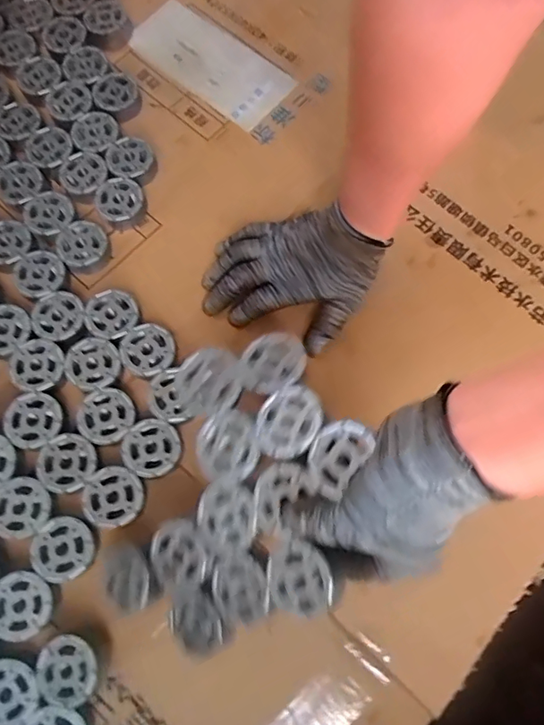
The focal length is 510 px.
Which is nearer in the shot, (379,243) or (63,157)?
(379,243)

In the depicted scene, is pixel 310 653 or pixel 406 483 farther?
pixel 310 653

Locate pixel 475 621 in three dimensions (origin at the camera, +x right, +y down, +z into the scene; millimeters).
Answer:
(179, 228, 452)

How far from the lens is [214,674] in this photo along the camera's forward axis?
43.7 centimetres

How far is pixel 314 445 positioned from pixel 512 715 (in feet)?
2.078

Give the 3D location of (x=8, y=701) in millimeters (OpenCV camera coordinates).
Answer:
(-209, 268, 406)

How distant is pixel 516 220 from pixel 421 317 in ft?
0.502

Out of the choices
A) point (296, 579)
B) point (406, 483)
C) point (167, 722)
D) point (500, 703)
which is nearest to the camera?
point (406, 483)

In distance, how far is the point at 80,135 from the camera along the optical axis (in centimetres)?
56.6

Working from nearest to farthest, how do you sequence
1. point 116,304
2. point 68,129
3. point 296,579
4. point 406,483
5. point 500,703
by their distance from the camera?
1. point 406,483
2. point 296,579
3. point 116,304
4. point 68,129
5. point 500,703

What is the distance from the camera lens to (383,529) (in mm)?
295

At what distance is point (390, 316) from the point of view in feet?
1.752

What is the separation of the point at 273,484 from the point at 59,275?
316 millimetres

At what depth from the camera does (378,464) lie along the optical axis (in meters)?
0.300

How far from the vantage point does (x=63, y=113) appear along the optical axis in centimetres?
57.6

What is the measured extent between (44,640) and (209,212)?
0.444 meters

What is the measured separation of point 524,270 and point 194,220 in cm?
36.0

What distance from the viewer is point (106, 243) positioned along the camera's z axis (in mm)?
524

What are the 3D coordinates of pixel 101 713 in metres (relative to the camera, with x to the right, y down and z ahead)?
(-0.140, 0.289, 0.421)

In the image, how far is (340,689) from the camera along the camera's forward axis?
43.4 cm

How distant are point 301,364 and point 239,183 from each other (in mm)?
281

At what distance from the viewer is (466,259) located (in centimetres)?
54.2

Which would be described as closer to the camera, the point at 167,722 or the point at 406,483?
the point at 406,483
